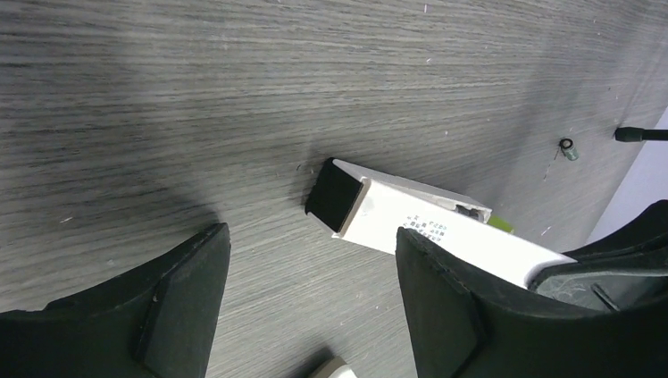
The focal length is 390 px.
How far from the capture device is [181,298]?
0.10 meters

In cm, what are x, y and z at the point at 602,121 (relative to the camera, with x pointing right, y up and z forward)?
(28.5, 7.2, 41.7)

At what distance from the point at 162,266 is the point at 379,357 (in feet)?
0.89

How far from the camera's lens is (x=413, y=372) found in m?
0.41

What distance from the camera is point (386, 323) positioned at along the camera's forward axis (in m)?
0.30

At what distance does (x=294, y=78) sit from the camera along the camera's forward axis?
0.14 m

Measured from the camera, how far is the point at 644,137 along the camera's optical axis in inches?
18.00

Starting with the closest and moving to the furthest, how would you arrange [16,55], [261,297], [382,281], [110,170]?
[16,55]
[110,170]
[261,297]
[382,281]

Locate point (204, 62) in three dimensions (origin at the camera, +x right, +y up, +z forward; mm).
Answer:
(-40, 39, 116)

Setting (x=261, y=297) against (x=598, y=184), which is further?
(x=598, y=184)

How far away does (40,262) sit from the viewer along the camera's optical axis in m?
0.11

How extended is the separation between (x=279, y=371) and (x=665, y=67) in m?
0.56

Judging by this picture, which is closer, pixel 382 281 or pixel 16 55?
pixel 16 55

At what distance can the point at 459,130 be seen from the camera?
0.766ft

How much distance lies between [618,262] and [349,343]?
0.17 meters

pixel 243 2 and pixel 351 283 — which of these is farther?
pixel 351 283

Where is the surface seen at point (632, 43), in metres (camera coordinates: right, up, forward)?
(0.274, 0.134, 0.361)

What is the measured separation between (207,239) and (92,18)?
69 mm

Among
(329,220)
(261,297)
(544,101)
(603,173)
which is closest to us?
(329,220)

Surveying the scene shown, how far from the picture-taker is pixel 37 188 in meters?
0.10

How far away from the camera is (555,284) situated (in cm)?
21.2

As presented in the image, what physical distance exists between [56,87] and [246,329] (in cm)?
14.0
